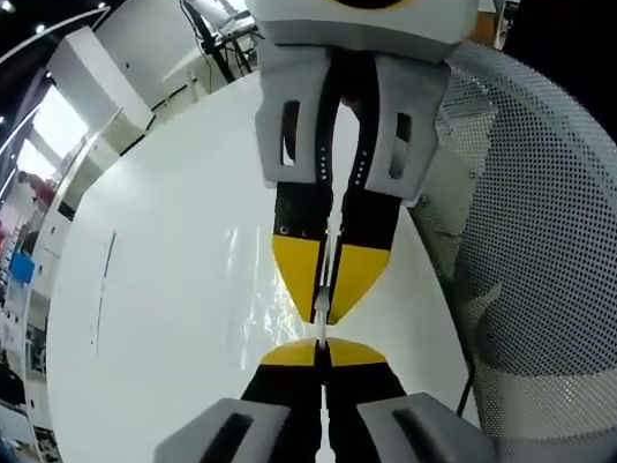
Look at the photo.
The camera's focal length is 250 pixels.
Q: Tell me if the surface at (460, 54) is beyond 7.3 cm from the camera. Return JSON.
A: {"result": true}
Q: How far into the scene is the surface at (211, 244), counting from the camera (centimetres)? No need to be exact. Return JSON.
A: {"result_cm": 32}
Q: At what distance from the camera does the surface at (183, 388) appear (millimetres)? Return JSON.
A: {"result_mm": 225}
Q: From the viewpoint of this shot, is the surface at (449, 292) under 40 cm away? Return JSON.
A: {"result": true}
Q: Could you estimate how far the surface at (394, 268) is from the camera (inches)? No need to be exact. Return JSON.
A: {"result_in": 9}
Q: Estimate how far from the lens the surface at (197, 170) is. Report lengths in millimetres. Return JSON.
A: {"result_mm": 429}
